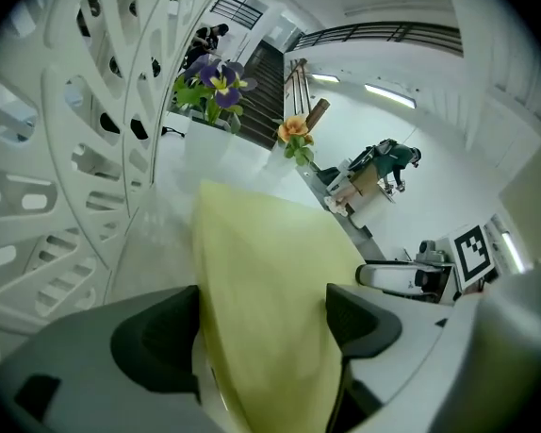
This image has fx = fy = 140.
Seen from the camera, the surface at [312, 87] lies further off than the surface at [359, 126] by about 1.13 m.
Seen from the camera, the surface at [367, 218] lies at a depth of 2.12 m.
Looking at the surface at [311, 203] and the surface at [350, 103], the one further back is the surface at [350, 103].
